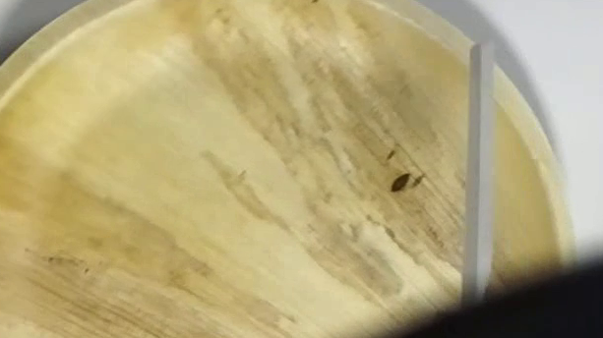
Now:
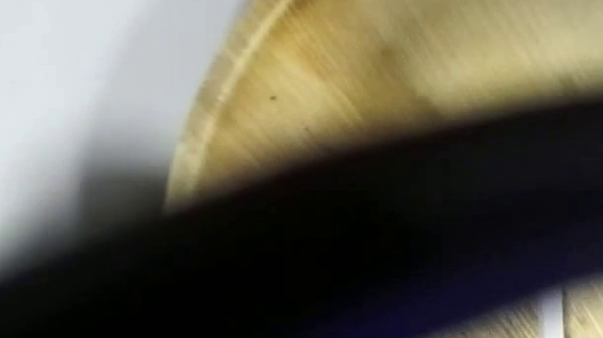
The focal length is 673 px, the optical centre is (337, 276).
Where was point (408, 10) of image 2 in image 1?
[66, 142]
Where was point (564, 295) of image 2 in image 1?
hidden
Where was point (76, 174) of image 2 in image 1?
out of view
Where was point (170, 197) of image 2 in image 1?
out of view
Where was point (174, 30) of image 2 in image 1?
out of view
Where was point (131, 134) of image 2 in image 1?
out of view
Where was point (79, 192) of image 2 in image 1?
out of view
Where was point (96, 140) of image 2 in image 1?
out of view
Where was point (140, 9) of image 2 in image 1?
out of view
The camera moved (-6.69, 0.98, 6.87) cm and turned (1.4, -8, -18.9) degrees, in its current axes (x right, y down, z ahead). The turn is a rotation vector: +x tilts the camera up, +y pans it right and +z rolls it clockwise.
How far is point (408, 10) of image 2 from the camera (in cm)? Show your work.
In image 1: (66, 142)
Lens distortion: small
Corrected for the turn = (66, 142) rotated by (-1.4, 8, 18.9) degrees = (221, 102)
Disparity in x = 221 - 408 = -187 px
Pixels from centre = 221 - 337 = -116 px
Depth = (focal length · move right - pixels from centre · move ahead) / disparity = (673 · (-6.69) - (-116) · 6.87) / (-187) = (-4502.37 - (-796.92)) / (-187) = -3705.45 / (-187) = 19.8 cm
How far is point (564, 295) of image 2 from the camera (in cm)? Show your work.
In image 1: hidden, so can't triangulate
Depth ≈ 22.1 cm
